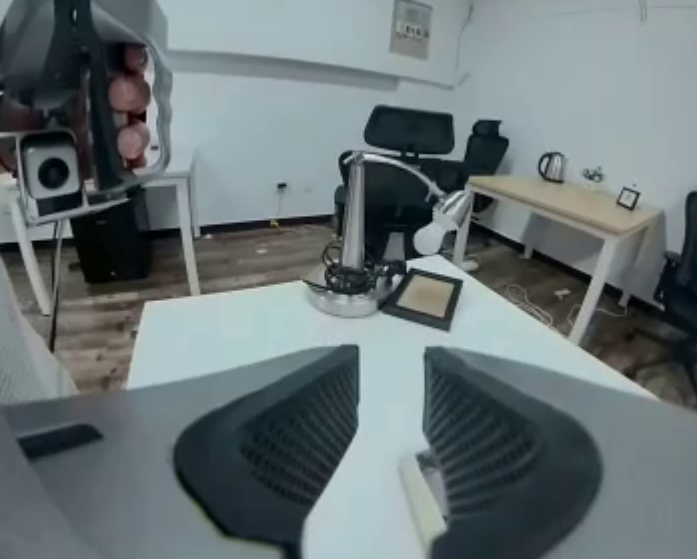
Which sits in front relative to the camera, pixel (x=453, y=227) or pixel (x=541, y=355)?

Pixel (x=541, y=355).

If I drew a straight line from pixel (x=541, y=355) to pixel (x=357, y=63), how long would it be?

8.9 ft.

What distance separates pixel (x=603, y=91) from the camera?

4.6 ft.

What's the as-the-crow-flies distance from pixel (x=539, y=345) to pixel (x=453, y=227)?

0.9 ft.

